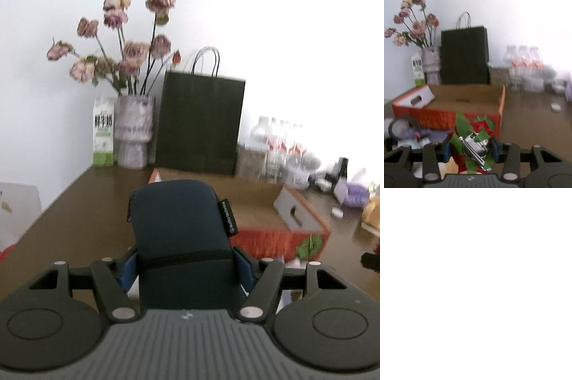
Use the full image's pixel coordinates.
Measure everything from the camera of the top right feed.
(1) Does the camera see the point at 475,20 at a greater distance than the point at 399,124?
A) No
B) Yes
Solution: B
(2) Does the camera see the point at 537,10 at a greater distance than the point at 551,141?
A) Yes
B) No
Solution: A
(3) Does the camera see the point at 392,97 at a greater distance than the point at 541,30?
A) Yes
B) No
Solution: A
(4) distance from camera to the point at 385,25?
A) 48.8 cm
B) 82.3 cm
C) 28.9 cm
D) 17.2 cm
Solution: B
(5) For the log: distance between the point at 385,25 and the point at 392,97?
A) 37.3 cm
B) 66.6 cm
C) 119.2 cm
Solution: B
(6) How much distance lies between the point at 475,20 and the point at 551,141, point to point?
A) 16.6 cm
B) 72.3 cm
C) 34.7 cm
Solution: B
